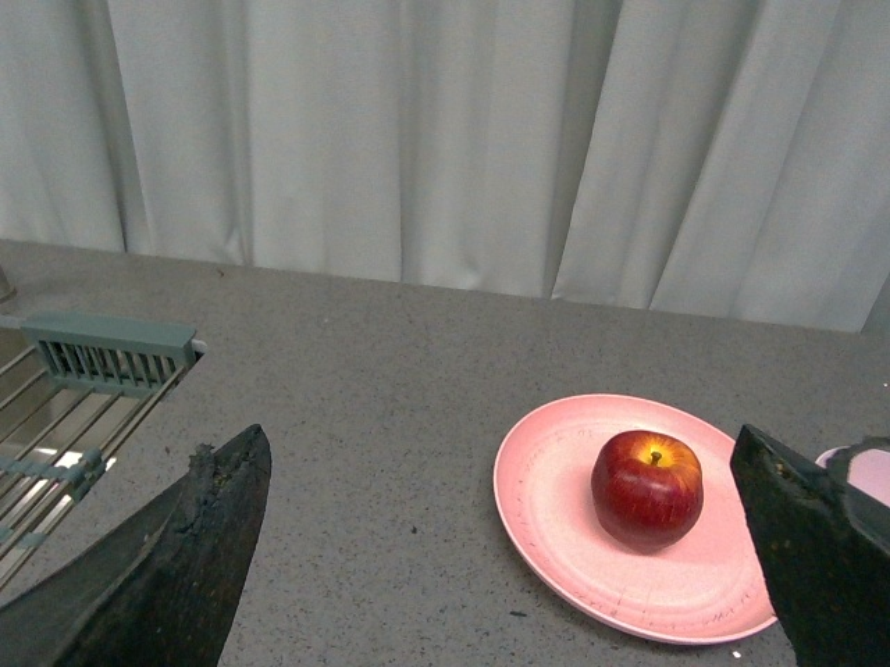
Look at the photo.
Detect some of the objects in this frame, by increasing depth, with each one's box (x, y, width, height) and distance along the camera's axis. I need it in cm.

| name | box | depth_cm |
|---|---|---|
| red apple | [591, 431, 113, 121] | 36.7 |
| pink plate | [494, 395, 282, 250] | 37.8 |
| white curtain | [0, 0, 890, 332] | 59.2 |
| gray dish rack | [0, 313, 199, 276] | 63.5 |

